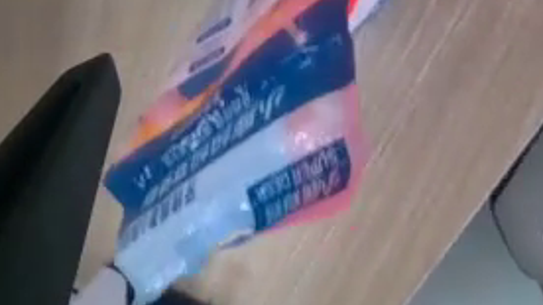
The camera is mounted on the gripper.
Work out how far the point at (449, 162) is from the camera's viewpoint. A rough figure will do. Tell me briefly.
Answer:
It's roughly 31 centimetres from the lens.
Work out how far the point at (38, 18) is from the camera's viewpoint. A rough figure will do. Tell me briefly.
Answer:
It's roughly 40 centimetres from the lens.
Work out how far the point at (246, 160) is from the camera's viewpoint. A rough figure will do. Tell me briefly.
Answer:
It's roughly 19 centimetres from the lens.
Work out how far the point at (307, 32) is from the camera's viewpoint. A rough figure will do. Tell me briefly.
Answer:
It's roughly 19 centimetres from the lens.
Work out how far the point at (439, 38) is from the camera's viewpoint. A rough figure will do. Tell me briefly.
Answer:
It's roughly 28 centimetres from the lens.
